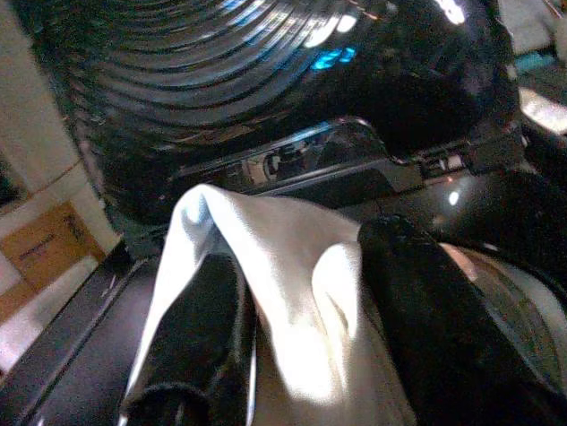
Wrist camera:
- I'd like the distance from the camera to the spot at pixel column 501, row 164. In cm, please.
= 32.9
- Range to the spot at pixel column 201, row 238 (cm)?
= 8.5
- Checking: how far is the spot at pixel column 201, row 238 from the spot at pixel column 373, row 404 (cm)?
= 5.0
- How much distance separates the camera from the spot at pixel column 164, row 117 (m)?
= 0.396
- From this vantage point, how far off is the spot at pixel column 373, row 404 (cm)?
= 6.6
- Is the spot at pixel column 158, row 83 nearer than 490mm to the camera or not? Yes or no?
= Yes
